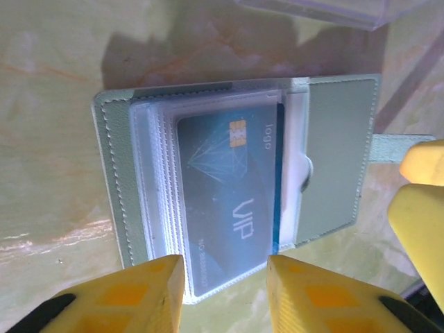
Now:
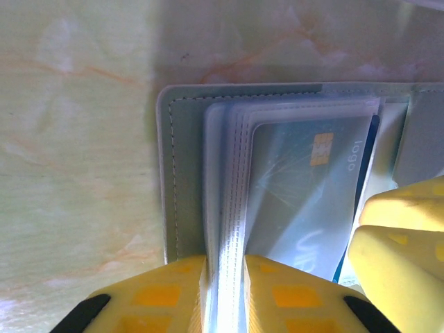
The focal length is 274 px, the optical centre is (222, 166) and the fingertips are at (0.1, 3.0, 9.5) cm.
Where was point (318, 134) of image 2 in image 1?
[232, 121]
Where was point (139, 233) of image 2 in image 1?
[97, 204]
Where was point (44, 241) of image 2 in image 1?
[16, 211]
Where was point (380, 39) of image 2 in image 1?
[286, 45]
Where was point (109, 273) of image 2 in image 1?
[74, 239]
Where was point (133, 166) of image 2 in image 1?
[89, 148]
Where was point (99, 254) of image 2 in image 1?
[64, 223]
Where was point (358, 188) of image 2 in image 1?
[277, 163]
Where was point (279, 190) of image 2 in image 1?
[207, 168]
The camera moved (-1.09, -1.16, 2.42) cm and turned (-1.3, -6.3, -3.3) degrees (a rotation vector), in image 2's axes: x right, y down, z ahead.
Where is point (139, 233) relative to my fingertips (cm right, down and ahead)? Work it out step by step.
Match in image 1: (97, 204)
Lens distortion: small
Without the rotation = (97, 204) rotated by (1.3, 6.3, 3.3) degrees = (130, 190)
Shift in y = 190 - 233 = -43 px
Pixels from centre = 190 - 166 = 24 px
Depth = (focal length × move down - pixels from centre × move ahead) / shift = (274 × (-1.16) - 24 × 2.42) / (-43) = (-317.84 - 58.08) / (-43) = -375.92 / (-43) = 8.7 cm
Right of the camera = (x - centre x) × depth / focal length = (139 - 222) × 8.7 / 274 = -2.6 cm
Down from the camera = (y - centre y) × depth / focal length = (233 - 166) × 8.7 / 274 = 2.1 cm
From the fingertips = (right, down, depth) - fingertips = (-2.6, 2.1, 8.7) - (0.1, 3.0, 9.5) = (-2.7, -0.9, -0.8) cm
Would closing now pinch that exact spot? maybe
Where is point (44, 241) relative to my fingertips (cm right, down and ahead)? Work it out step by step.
Match in image 1: (16, 211)
Lens distortion: small
Without the rotation = (16, 211) rotated by (1.3, 6.3, 3.3) degrees = (58, 191)
Shift in y = 191 - 241 = -50 px
Pixels from centre = 191 - 166 = 25 px
Depth = (focal length × move down - pixels from centre × move ahead) / shift = (274 × (-1.16) - 25 × 2.42) / (-50) = (-317.84 - 60.5) / (-50) = -378.34 / (-50) = 7.6 cm
Right of the camera = (x - centre x) × depth / focal length = (44 - 222) × 7.6 / 274 = -4.9 cm
Down from the camera = (y - centre y) × depth / focal length = (241 - 166) × 7.6 / 274 = 2.1 cm
From the fingertips = (right, down, depth) - fingertips = (-4.9, 2.1, 7.6) - (0.1, 3.0, 9.5) = (-5.0, -0.9, -1.9) cm
Would closing now pinch that exact spot? no
